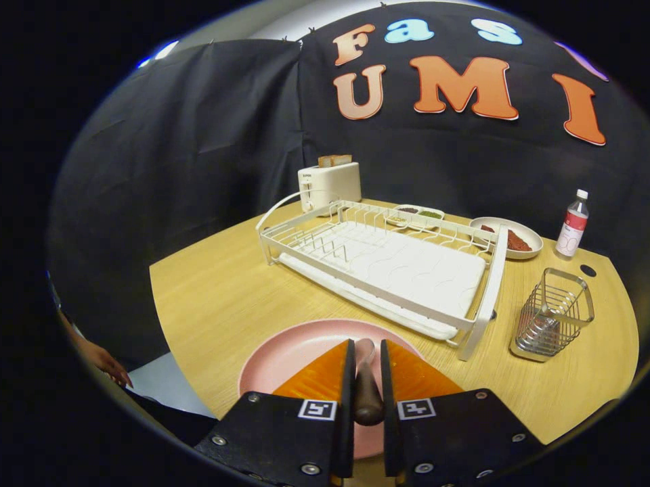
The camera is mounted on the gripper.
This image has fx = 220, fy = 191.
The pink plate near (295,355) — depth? Around 215 mm
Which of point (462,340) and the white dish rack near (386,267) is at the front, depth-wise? Point (462,340)
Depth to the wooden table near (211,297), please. Around 359 mm
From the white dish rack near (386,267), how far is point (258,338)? Around 238 mm
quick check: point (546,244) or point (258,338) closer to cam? Point (258,338)
